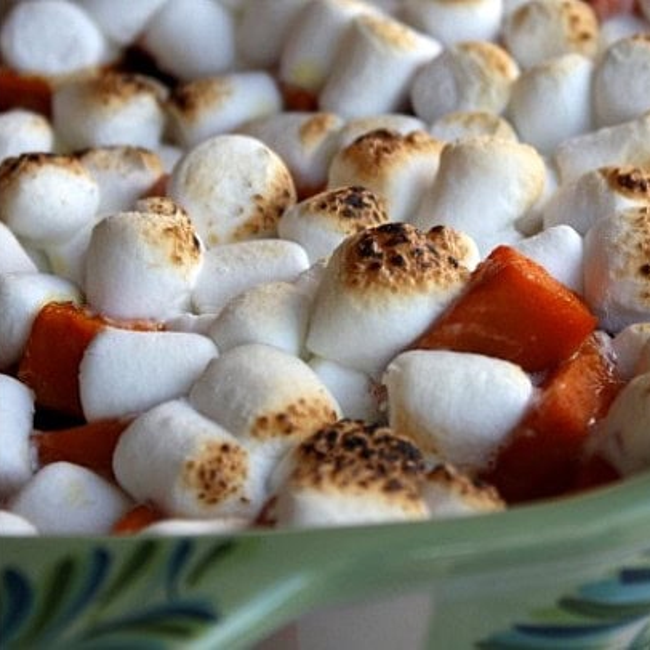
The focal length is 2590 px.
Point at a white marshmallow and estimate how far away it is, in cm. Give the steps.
Location: (386, 292)
Edge pixels: (309, 351), (460, 232)
Apparent size = sqrt((460 - 309)**2 + (351 - 232)**2) = 192 px
Real size ~ 1.9 cm
Distance = focal length * real size / apparent size = 2590 * 1.9 / 192 = 25.6 cm
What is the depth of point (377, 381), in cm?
25.6
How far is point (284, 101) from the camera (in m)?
0.326
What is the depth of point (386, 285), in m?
0.252
